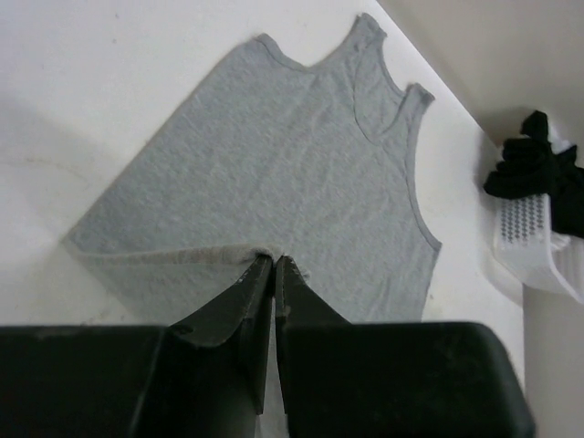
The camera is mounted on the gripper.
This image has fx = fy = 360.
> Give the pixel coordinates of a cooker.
not in this picture
> Is the spot at x=466, y=167 or the spot at x=122, y=173 the nearer one?
spot at x=122, y=173
> Find the real distance, not the image one, between the spot at x=89, y=237 and the fabric at x=292, y=173. [cm] Leave out the unit.
21.5
> Locate the basket and estimate the distance from the camera (cm).
x=534, y=242, 64.4 centimeters
> Would you say the spot at x=224, y=114 lies more than 20 centimeters from where the camera is?
yes
